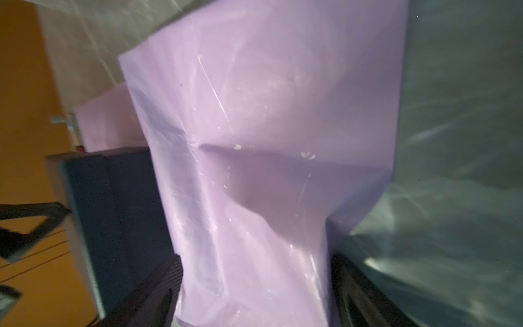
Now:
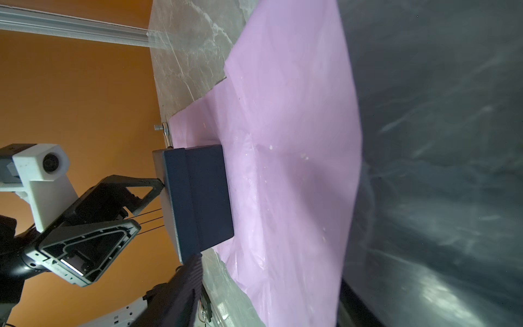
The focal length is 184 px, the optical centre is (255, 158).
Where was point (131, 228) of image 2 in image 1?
moved
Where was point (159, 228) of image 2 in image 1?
[66, 254]
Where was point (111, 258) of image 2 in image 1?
moved
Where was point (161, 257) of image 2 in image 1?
[71, 291]
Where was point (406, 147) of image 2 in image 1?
[447, 161]
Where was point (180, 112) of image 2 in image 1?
[94, 100]
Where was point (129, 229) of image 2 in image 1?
moved
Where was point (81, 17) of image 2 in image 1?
out of view
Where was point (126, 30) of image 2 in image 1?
out of view
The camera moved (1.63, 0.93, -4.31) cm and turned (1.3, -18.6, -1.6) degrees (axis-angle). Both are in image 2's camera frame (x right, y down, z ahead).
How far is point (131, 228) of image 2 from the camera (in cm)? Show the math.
Same point in image 1: it moved, so can't triangulate
Depth by eye ~ 19.8 cm
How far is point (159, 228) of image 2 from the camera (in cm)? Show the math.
Same point in image 1: (66, 254)
Lens distortion: small
Without the rotation = (66, 254) rotated by (-1.3, 18.6, 1.6) degrees = (158, 234)
Shift in y = 234 - 228 = 6 px, too small to triangulate
Depth by eye ~ 78.5 cm
